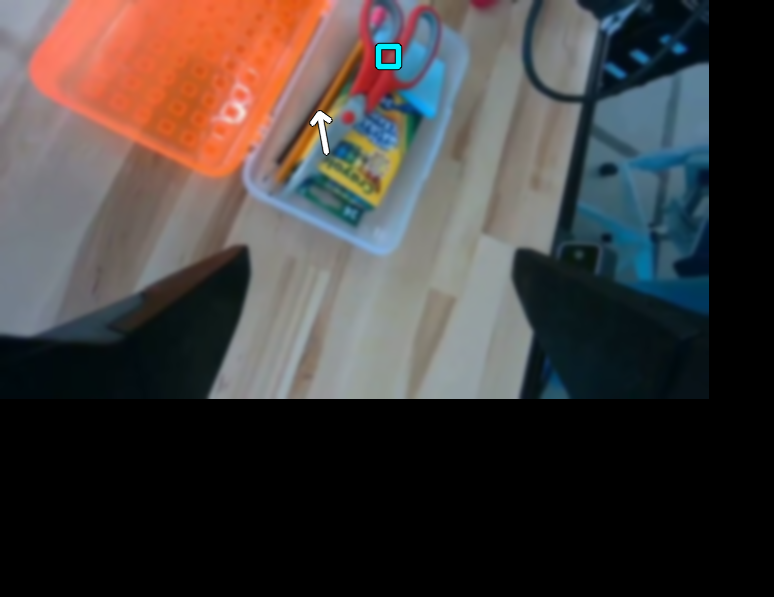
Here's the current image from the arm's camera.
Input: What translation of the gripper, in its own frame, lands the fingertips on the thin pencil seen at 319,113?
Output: 42 mm left / 23 mm up / 209 mm forward
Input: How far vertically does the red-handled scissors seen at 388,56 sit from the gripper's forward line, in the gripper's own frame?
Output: 68 mm up
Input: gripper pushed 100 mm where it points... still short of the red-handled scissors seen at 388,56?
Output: Yes
